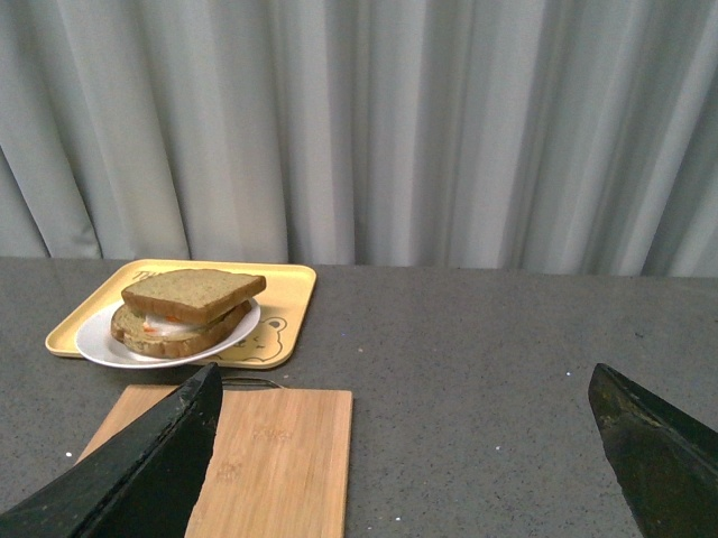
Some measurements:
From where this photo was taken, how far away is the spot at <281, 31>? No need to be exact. 59 cm.
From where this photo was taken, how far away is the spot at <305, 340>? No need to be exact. 57 cm.
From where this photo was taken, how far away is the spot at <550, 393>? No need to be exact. 48 cm.
